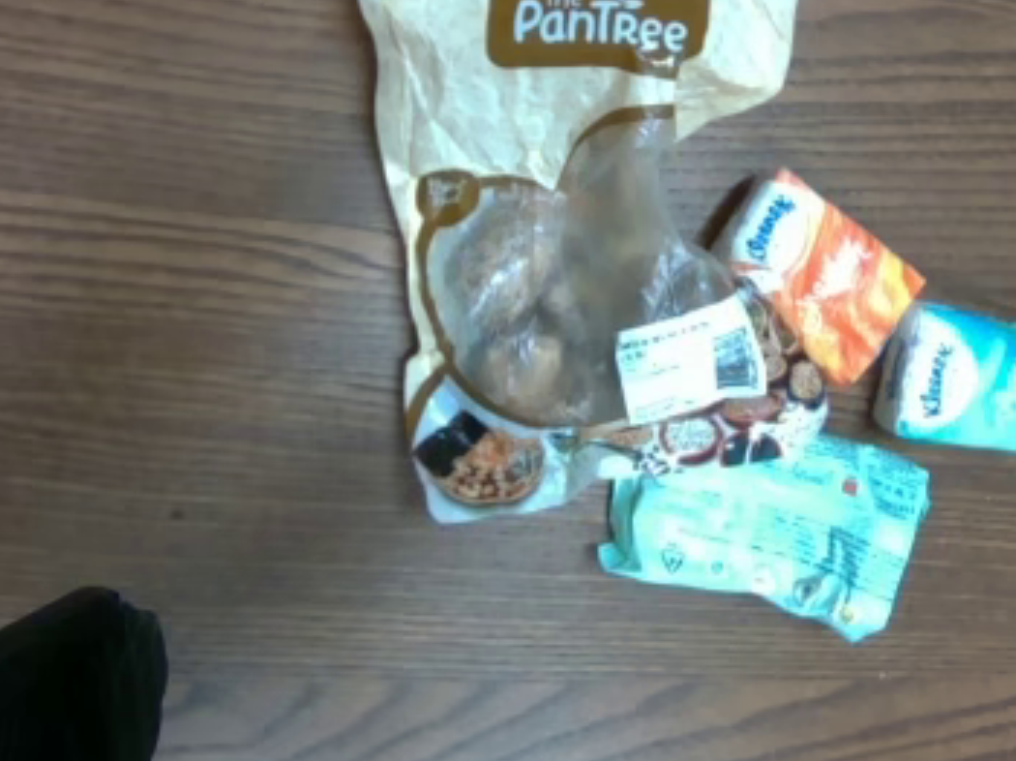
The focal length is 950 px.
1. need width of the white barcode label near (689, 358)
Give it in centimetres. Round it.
3
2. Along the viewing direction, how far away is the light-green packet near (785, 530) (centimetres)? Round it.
34
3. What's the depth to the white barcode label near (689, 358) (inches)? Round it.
12
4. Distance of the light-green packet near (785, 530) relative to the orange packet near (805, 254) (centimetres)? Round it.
10
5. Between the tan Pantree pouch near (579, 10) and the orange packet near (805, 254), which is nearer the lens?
tan Pantree pouch
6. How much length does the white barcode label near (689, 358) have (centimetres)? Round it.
5
